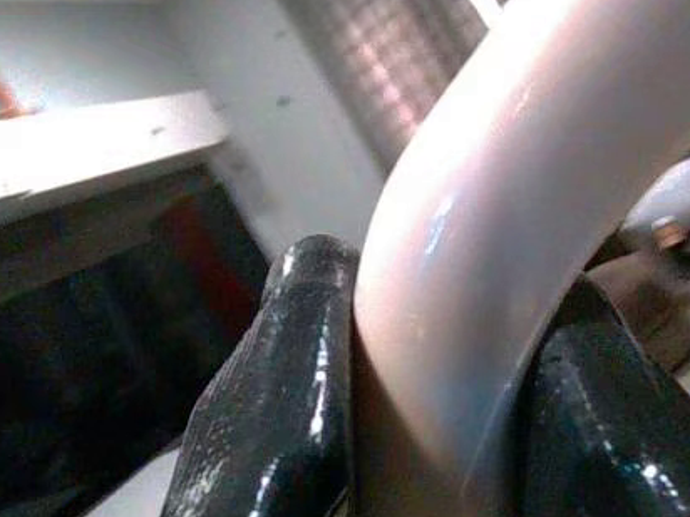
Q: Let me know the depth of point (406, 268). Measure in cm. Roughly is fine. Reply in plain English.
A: From the lens, point (406, 268) is about 7cm away.
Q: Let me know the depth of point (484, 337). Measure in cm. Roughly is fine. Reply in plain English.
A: From the lens, point (484, 337) is about 7cm away.
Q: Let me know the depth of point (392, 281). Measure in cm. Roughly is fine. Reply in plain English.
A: From the lens, point (392, 281) is about 7cm away.
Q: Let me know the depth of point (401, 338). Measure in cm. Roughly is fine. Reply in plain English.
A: From the lens, point (401, 338) is about 7cm away.
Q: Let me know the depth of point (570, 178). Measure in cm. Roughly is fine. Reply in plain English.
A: From the lens, point (570, 178) is about 6cm away.
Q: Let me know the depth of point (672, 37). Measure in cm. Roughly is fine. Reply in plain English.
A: From the lens, point (672, 37) is about 6cm away.
